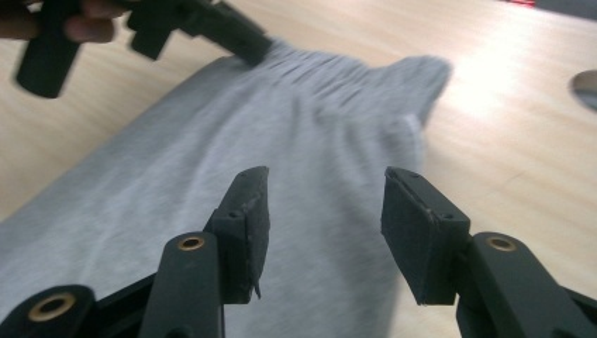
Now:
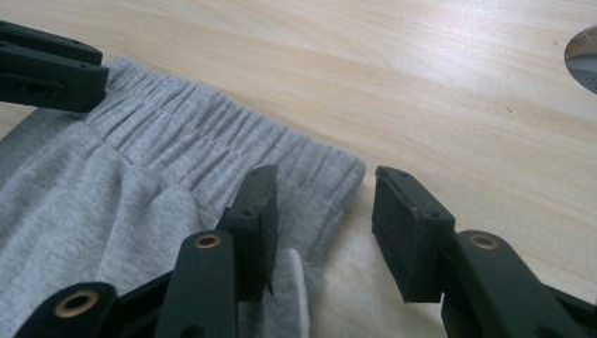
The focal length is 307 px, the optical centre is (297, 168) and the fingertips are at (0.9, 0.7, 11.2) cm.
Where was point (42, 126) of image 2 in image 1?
[223, 70]
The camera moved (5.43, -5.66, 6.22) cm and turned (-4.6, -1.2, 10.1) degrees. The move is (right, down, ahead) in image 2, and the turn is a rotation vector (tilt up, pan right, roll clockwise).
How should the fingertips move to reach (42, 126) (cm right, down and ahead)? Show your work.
Same point in image 1: (223, 70)
Lens distortion: small
With the camera's turn undone = (223, 70) rotated by (4.6, 1.2, -10.1) degrees = (209, 57)
Disparity in x = 209 - 42 = 167 px
Pixels from centre = 209 - 297 = -88 px
Depth = (focal length * move right - pixels from centre * move ahead) / disparity = (307 * 5.43 - (-88) * 6.22) / 167 = (1667.01 - (-547.36)) / 167 = 2214.37 / 167 = 13.3 cm
Right of the camera ~ -11.2 cm
Down from the camera ~ -1.9 cm
From the fingertips = (right, down, depth) - fingertips = (-11.2, -1.9, 13.3) - (0.9, 0.7, 11.2) = (-12.1, -2.6, 2.1) cm
Is that point where the fingertips would close? no
